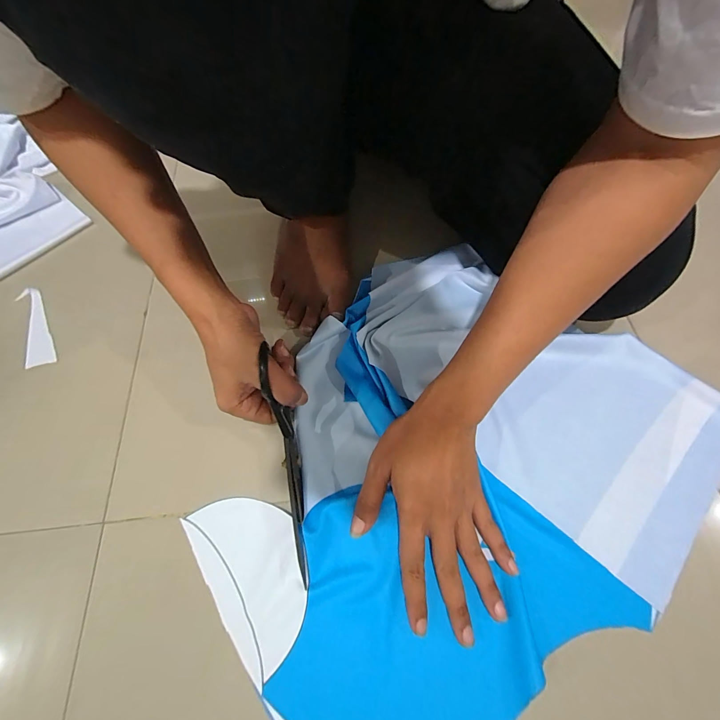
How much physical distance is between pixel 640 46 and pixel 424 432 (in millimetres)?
289

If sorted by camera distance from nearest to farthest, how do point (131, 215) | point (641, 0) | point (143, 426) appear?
point (641, 0) → point (131, 215) → point (143, 426)

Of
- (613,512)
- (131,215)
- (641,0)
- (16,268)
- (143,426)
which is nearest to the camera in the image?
(641,0)

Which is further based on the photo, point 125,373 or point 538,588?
point 125,373

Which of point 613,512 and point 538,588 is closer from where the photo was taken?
point 538,588

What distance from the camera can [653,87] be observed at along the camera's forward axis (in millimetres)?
202

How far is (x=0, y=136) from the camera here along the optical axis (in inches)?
23.43

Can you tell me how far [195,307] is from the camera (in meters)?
0.31

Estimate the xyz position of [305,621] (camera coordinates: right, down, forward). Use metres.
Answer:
(-0.047, 0.226, 0.295)

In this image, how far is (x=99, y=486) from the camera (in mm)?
348

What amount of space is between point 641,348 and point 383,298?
0.30m

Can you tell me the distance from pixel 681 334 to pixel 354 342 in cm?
41.5

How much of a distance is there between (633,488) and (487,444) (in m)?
0.14

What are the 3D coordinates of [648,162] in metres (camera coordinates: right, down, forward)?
(0.196, -0.134, 0.231)

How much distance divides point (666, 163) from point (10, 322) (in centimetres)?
69.0

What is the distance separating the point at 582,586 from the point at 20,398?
0.61 metres

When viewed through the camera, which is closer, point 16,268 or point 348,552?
point 348,552

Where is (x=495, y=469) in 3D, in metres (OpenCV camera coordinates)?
(0.138, 0.111, 0.347)

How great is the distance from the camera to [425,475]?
0.30 m

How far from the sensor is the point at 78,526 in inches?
13.10

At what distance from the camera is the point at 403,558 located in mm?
297

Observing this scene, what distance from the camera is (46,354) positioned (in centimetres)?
42.2

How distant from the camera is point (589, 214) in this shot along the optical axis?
24.9 centimetres
